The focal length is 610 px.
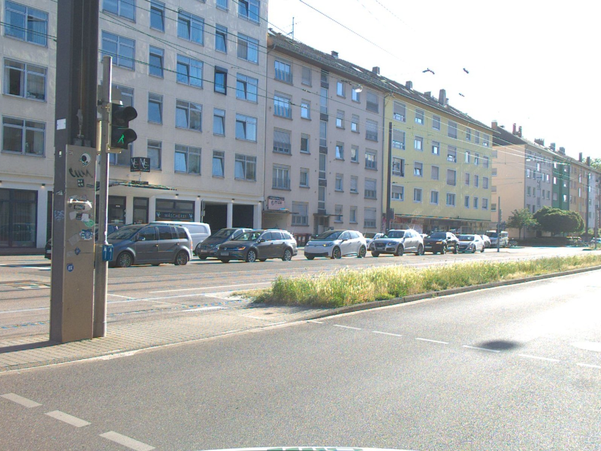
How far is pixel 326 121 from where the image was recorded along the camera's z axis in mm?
54083

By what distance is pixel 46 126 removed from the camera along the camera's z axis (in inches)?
1259

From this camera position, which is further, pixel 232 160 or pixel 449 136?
pixel 449 136

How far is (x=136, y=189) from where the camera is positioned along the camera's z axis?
35.6 m

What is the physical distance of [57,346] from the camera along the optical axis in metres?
6.97

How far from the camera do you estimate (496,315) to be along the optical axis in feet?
35.9

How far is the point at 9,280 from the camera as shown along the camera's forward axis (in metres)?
14.7

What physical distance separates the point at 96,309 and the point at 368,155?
5392 centimetres

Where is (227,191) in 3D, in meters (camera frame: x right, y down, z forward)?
(-5.23, -2.34, 43.18)

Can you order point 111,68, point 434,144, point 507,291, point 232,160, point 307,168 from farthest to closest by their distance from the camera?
1. point 434,144
2. point 307,168
3. point 232,160
4. point 507,291
5. point 111,68

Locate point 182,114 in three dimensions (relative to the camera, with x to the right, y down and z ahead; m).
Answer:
(-7.90, -7.11, 40.32)

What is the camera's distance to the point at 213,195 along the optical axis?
139ft

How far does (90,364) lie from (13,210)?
28.1 metres

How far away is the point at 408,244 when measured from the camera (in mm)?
38370

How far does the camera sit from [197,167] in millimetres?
41398

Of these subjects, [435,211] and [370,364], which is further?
[435,211]

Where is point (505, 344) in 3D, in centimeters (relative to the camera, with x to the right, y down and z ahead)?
(276, 152, 827)

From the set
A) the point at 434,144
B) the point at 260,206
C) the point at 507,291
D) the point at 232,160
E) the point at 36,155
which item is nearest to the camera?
the point at 507,291

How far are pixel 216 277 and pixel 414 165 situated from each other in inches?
2100

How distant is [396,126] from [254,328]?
190ft

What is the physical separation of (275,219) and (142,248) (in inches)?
1128

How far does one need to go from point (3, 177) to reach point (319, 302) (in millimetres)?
25134

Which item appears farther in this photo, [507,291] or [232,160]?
[232,160]
